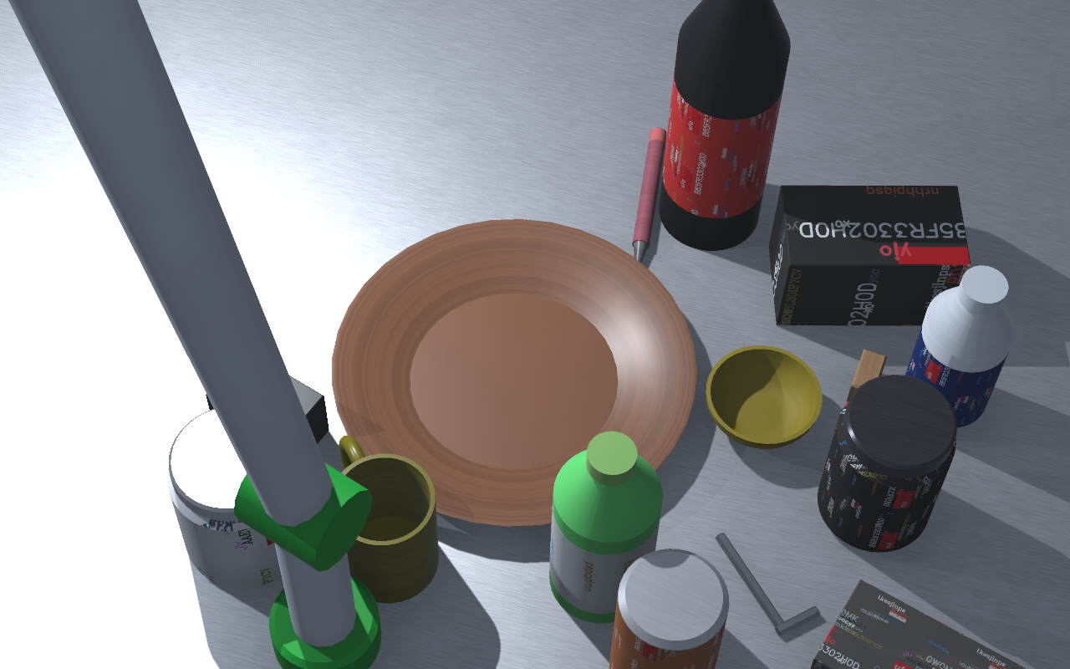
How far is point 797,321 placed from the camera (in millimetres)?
1358

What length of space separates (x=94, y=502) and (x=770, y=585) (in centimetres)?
45.9

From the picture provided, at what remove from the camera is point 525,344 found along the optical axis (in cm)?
134.6

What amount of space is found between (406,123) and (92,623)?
46.7 cm

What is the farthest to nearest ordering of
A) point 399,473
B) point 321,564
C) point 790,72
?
point 790,72 → point 399,473 → point 321,564

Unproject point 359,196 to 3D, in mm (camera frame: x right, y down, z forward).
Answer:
(-133, -104, 1423)

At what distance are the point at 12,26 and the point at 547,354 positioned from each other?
534mm

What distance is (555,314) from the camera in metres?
1.36

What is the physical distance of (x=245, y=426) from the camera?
92.3cm

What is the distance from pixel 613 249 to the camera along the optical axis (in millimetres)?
1371

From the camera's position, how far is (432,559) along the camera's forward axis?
122.5cm

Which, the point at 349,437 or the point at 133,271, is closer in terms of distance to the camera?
the point at 349,437

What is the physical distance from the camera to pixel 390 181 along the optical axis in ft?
4.70

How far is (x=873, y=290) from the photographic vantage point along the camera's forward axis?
4.352 feet

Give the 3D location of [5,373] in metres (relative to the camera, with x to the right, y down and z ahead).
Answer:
(-0.376, 0.028, 1.330)

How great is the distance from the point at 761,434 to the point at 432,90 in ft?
1.30

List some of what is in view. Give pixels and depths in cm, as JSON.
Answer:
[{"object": "mug", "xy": [390, 520], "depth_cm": 126.4}, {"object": "marker", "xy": [649, 192], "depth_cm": 141.3}]

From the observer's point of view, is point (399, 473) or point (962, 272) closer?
point (399, 473)
